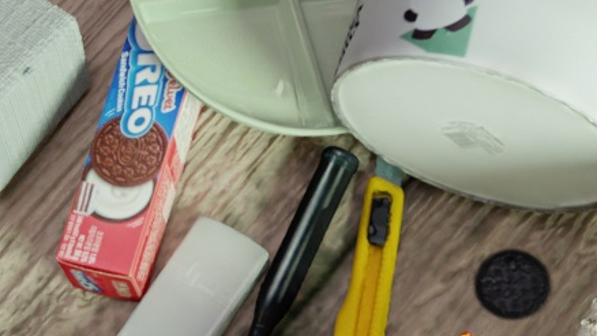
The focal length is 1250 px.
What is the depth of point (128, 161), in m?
0.83
